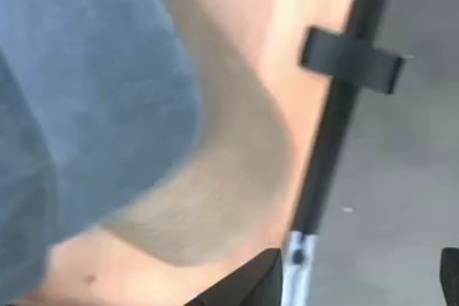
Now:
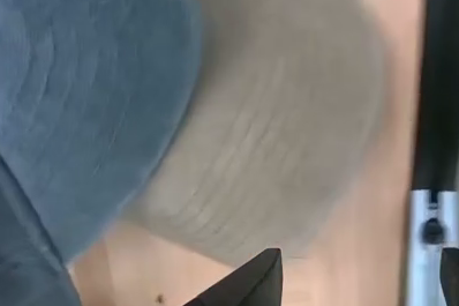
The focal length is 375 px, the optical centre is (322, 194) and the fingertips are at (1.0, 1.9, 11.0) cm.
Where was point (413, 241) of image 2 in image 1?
[286, 261]
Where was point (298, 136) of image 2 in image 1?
[236, 193]
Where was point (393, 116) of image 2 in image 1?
[288, 184]
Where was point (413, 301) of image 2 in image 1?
[281, 297]
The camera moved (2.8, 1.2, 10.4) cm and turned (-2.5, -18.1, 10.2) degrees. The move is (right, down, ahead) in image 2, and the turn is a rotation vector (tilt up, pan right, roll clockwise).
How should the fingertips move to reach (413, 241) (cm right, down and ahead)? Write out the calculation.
Match in image 1: (286, 261)
Lens distortion: small
With the camera's turn undone = (286, 261) rotated by (2.5, 18.1, -10.2) degrees = (417, 240)
Disparity in x = 417 - 413 = 4 px, too small to triangulate
Depth ≈ 15.7 cm
Right of the camera = (x - centre x) · depth / focal length = (413 - 322) · 15.7 / 375 = 3.8 cm
Down from the camera = (y - centre y) · depth / focal length = (241 - 194) · 15.7 / 375 = 2.0 cm
Offset = (right, down, depth) - fingertips = (3.8, 2.0, 15.7) - (1.0, 1.9, 11.0) = (2.8, 0.1, 4.7) cm
Between the fingers? no
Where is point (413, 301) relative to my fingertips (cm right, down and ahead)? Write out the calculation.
Match in image 1: (281, 297)
Lens distortion: small, but the point shifts too little to triangulate reliably
Depth ≈ 14.7 cm
Right of the camera = (x - centre x) · depth / focal length = (413 - 322) · 14.7 / 375 = 3.6 cm
Down from the camera = (y - centre y) · depth / focal length = (301 - 194) · 14.7 / 375 = 4.2 cm
Offset = (right, down, depth) - fingertips = (3.6, 4.2, 14.7) - (1.0, 1.9, 11.0) = (2.6, 2.3, 3.7) cm
Between the fingers? no
